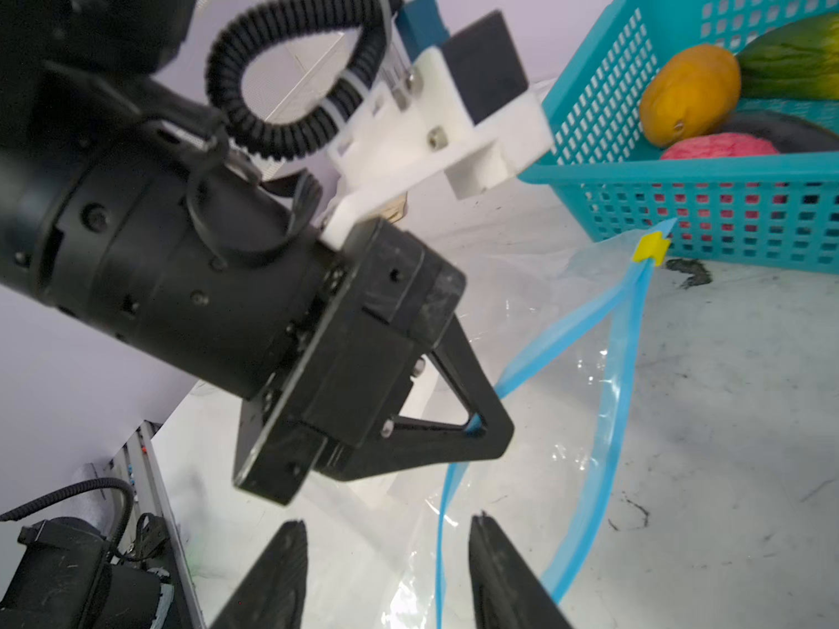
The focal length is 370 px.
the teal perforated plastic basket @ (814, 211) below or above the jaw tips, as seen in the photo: above
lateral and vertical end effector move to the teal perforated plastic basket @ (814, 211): 22.2 centimetres right, then 4.9 centimetres up
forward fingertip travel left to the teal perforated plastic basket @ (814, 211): 12.9 centimetres
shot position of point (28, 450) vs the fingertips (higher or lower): higher
